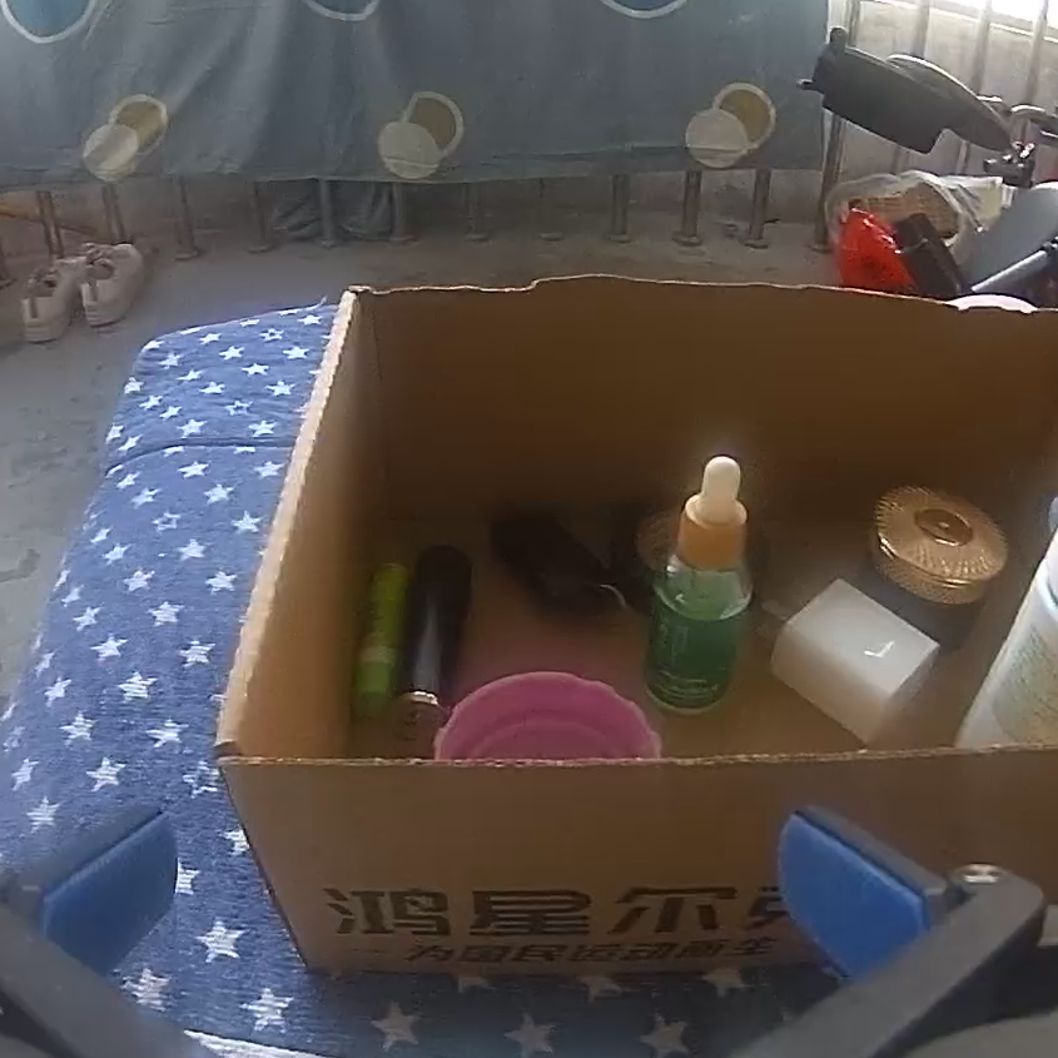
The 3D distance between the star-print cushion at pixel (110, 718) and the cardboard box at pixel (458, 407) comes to 0.192 m.
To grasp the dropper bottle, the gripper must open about 0.032 m.
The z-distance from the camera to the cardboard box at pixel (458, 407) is 0.385 m.
